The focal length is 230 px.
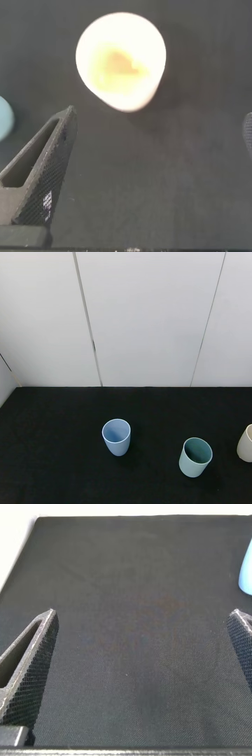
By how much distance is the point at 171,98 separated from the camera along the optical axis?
294 millimetres

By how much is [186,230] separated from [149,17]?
0.283 meters

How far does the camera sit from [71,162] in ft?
0.971

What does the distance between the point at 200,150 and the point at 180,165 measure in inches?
1.24

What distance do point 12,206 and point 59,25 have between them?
30.9 cm

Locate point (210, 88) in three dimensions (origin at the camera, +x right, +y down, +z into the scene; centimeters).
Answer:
(11.1, -4.9, 29.0)

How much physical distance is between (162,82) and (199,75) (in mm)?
49

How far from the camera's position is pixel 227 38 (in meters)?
0.298

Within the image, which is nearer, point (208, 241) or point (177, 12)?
point (208, 241)

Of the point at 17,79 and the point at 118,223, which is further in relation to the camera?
the point at 17,79

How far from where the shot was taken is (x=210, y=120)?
0.929 feet

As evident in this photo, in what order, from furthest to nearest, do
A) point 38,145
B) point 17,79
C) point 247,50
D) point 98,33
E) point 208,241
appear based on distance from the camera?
point 17,79 > point 247,50 > point 208,241 > point 98,33 > point 38,145

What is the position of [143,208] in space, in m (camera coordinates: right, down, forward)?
(0.022, 0.101, 0.276)

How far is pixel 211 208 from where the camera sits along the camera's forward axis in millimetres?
266

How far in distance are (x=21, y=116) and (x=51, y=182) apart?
24.9cm

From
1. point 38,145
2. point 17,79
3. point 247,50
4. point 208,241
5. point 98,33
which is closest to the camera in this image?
point 38,145

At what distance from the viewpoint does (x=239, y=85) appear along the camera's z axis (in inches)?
11.25

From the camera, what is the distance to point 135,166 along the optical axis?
11.23 inches

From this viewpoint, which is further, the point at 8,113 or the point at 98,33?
the point at 8,113

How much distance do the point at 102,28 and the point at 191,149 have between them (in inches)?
6.76

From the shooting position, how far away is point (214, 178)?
0.272 m

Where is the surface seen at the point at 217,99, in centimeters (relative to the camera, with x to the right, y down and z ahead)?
(11.9, -3.4, 28.6)

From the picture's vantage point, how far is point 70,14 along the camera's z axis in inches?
12.93
